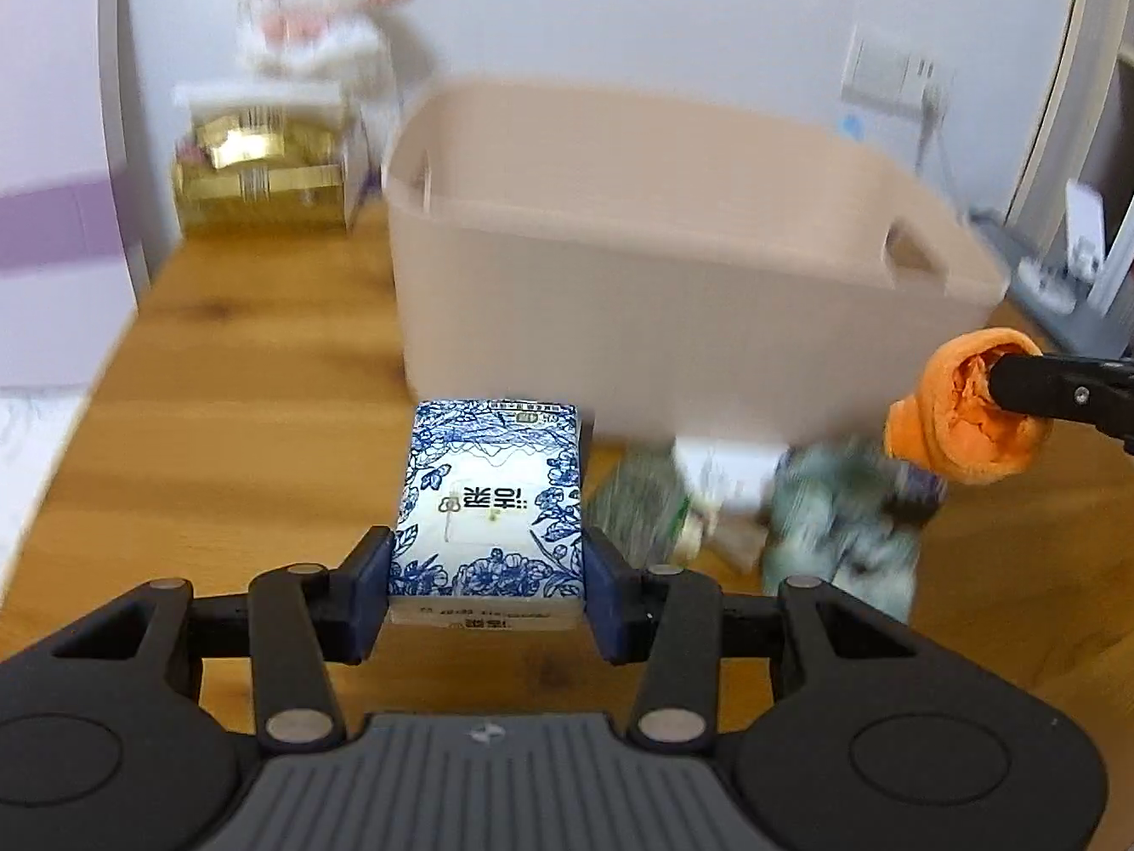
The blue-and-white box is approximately 4 centimeters in width.
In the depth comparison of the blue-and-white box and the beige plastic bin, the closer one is the blue-and-white box.
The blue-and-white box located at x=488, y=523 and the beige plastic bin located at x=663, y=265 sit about 11 centimeters from each other.
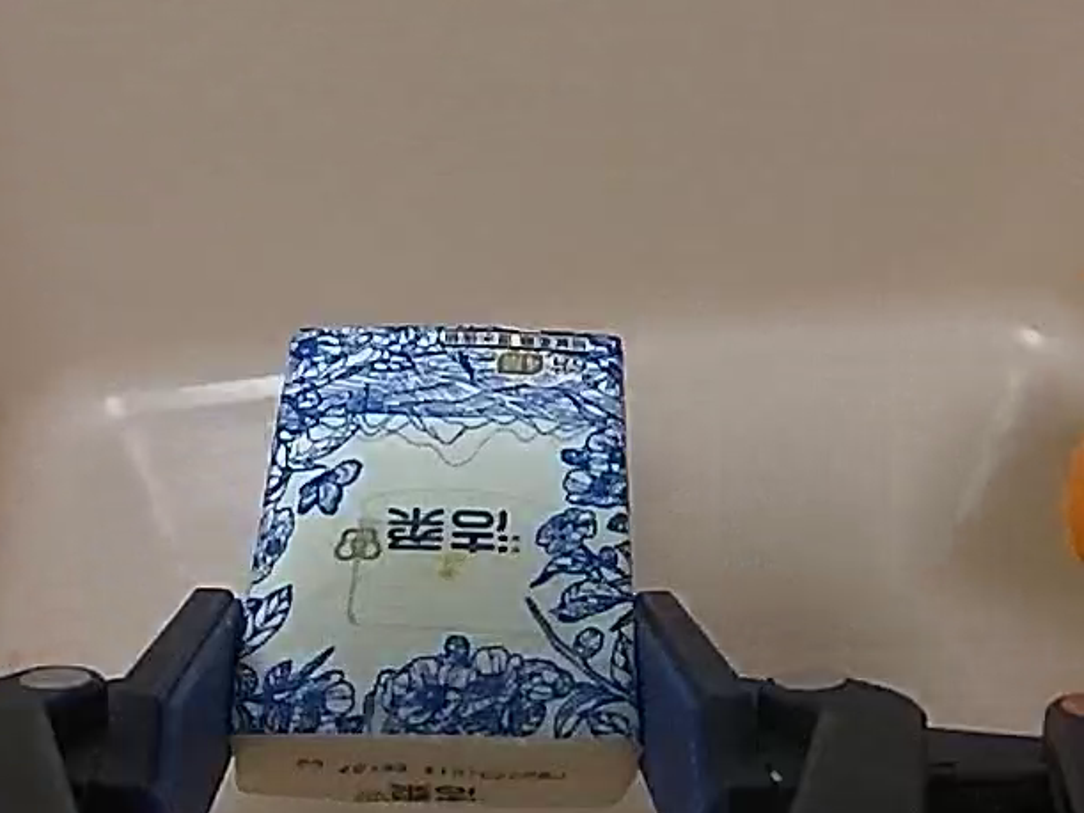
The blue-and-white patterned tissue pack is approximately 4 centimeters in width.
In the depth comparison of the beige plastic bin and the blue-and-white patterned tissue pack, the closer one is the blue-and-white patterned tissue pack.
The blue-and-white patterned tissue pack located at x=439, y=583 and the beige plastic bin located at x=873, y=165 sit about 18 centimeters from each other.
